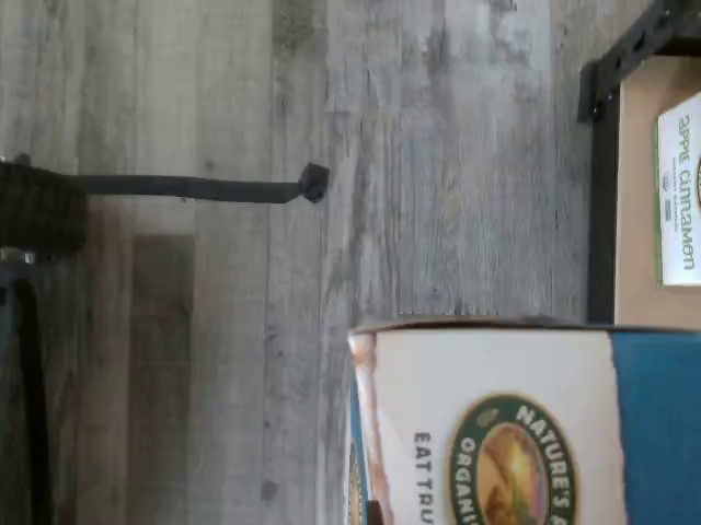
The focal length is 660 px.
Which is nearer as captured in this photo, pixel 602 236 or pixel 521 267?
pixel 602 236

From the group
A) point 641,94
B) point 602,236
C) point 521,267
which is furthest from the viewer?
point 521,267

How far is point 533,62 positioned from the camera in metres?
0.585

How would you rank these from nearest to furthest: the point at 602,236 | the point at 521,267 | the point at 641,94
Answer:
1. the point at 641,94
2. the point at 602,236
3. the point at 521,267

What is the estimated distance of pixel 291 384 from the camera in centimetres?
57.9

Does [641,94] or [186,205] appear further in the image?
[186,205]

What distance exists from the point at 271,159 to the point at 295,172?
2.5 centimetres

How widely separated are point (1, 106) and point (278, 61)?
0.255 meters

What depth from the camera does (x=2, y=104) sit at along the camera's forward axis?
0.602 metres

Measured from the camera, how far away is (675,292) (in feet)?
1.615

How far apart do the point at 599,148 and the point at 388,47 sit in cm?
20.3

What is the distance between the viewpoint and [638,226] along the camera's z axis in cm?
49.6

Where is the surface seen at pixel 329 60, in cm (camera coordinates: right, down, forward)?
(-2.7, -19.1, 59.2)

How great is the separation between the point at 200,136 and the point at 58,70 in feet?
0.471

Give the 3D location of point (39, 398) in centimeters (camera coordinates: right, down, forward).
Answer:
(-28.0, 10.9, 58.2)

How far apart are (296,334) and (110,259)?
7.07 inches

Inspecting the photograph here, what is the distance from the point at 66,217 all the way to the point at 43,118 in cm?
16.0

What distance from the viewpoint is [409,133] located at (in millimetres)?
586

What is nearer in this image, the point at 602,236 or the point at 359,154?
the point at 602,236

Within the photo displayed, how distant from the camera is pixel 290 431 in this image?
0.577m

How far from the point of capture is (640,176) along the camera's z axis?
0.497 metres

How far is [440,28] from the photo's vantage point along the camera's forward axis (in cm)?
58.9

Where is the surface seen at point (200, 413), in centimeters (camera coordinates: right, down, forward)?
(-13.9, 12.2, 58.1)
